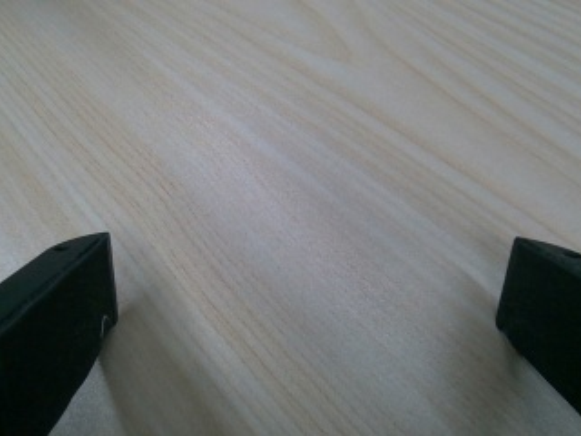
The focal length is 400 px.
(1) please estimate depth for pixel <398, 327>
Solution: 9.8 cm
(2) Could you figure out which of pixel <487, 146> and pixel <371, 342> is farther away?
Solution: pixel <487, 146>
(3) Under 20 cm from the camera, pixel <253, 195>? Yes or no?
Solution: yes
